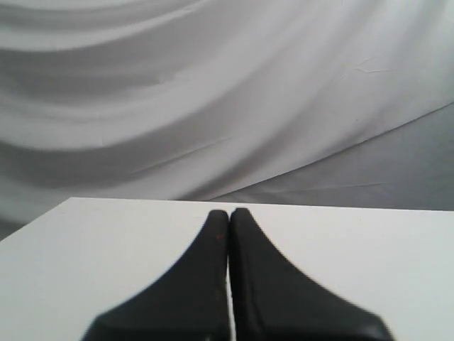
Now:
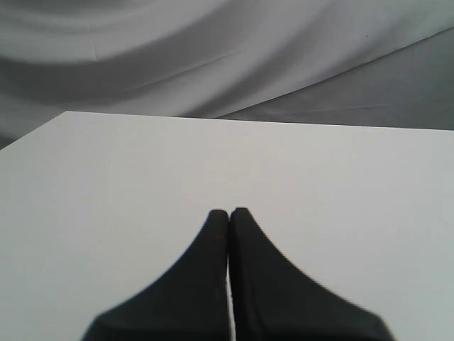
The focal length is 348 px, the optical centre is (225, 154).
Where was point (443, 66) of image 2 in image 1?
[433, 145]
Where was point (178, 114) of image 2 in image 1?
[179, 194]
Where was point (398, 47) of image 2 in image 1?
[388, 129]
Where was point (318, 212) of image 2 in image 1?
hidden
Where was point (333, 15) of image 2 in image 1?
[324, 102]
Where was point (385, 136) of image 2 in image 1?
[384, 218]
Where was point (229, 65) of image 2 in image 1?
[229, 147]
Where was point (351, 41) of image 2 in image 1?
[343, 124]
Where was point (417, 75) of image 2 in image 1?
[410, 154]
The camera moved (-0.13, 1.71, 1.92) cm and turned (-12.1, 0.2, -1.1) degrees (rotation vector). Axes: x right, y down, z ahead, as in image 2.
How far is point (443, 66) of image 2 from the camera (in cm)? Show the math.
Same point in image 1: (433, 145)
Lens distortion: small
Without the rotation = (433, 145) rotated by (12.1, -0.2, 1.1) degrees = (438, 74)
Disparity in y = 74 - 66 = 8 px, too small to triangulate
Depth ≈ 109.7 cm
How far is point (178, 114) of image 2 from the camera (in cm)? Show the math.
Same point in image 1: (179, 194)
Lens distortion: small
Without the rotation = (179, 194) rotated by (12.1, -0.2, 1.1) degrees = (178, 119)
Disparity in y = 119 - 114 = 5 px, too small to triangulate
Depth ≈ 128.5 cm
